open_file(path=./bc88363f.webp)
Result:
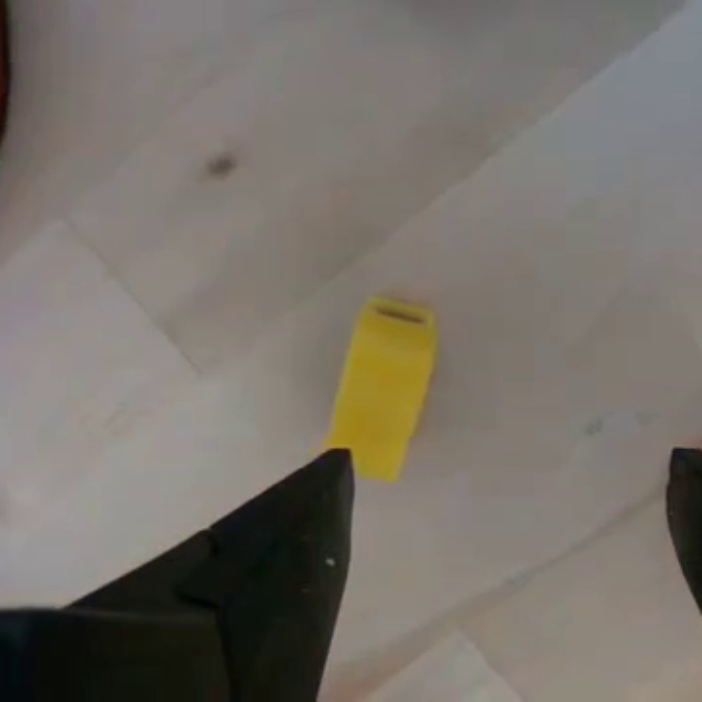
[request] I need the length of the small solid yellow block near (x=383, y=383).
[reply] 3.9 centimetres
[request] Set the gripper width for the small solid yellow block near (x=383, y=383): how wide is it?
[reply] 1.7 centimetres
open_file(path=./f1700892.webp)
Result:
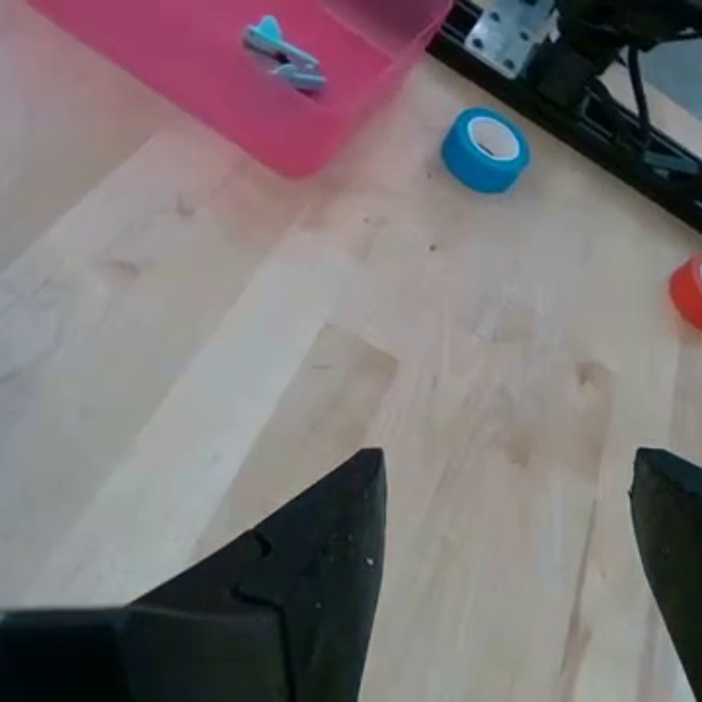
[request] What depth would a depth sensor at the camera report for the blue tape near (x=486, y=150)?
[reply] 44.8 centimetres
